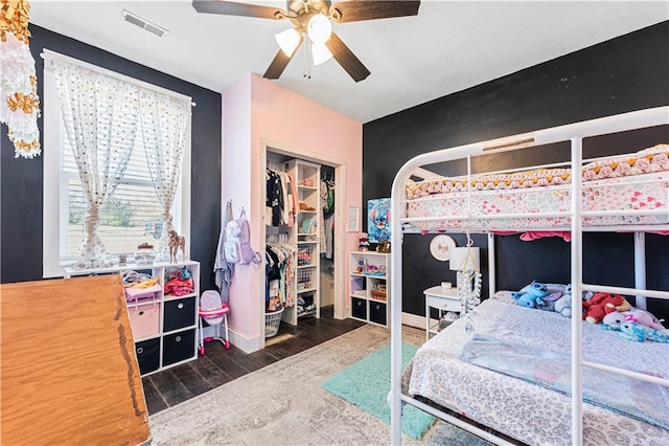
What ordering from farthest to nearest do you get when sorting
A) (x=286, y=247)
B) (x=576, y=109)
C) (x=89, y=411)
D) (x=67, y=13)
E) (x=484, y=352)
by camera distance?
(x=286, y=247)
(x=576, y=109)
(x=67, y=13)
(x=484, y=352)
(x=89, y=411)

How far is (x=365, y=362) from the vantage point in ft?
8.07

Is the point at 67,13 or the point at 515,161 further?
the point at 515,161

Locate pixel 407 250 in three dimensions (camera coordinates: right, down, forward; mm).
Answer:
(929, 354, 3525)

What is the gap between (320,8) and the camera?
1.58 m

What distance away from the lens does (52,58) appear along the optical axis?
212cm

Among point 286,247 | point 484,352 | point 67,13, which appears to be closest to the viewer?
point 484,352

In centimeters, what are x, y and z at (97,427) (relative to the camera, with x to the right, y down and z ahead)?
(-47, 41, 55)

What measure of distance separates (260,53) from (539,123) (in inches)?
106

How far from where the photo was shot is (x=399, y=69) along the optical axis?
269 centimetres

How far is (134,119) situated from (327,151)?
204 centimetres

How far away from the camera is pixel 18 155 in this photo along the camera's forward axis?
198cm

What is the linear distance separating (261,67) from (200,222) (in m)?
1.70

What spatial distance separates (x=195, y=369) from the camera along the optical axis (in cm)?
237

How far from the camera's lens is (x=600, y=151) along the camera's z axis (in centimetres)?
232

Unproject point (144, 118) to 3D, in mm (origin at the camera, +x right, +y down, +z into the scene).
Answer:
(-1789, -981, 2600)

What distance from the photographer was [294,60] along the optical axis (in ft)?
8.23

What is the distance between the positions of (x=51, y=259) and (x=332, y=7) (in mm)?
2707

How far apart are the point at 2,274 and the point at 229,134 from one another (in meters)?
2.09

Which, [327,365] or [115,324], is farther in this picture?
[327,365]

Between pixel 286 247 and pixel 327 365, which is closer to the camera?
pixel 327 365

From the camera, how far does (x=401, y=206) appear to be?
1376 mm

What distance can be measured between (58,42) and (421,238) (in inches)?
150
